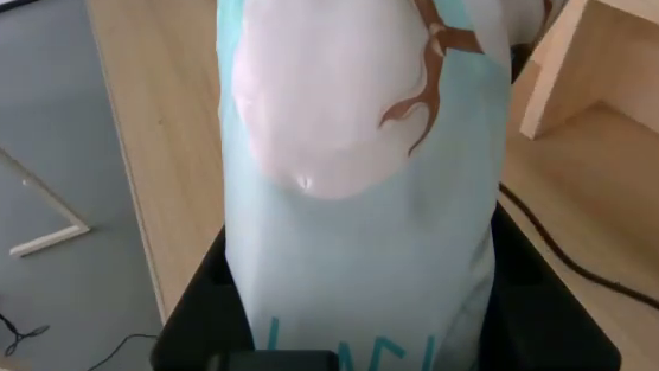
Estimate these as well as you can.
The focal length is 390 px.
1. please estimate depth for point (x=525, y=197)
38.0 centimetres
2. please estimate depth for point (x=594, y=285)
31.5 centimetres
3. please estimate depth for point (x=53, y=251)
154.0 centimetres
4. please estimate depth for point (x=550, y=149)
41.3 centimetres
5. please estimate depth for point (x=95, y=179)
176.5 centimetres
